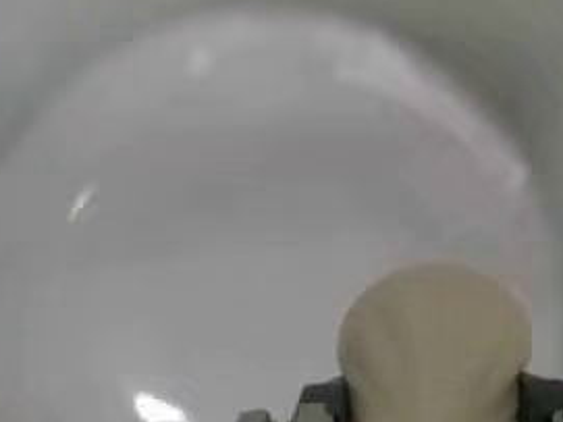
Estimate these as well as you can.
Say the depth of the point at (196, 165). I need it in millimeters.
384 millimeters
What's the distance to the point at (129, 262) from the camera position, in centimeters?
38.8 centimeters
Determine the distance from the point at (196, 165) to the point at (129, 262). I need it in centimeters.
6.4 centimeters
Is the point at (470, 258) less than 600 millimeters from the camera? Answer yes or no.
yes
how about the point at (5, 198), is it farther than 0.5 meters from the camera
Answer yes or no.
no
